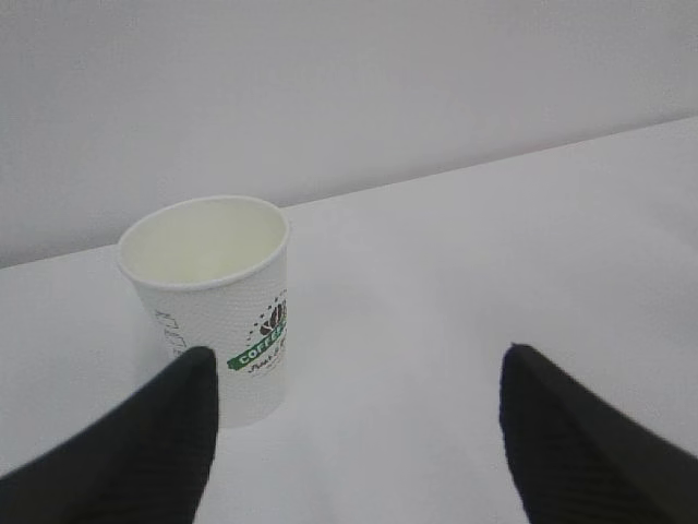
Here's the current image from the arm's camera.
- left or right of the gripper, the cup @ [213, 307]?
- I'm going with left.
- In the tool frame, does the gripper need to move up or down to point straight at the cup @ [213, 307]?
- Shift down.
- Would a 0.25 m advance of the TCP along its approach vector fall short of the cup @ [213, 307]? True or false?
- False
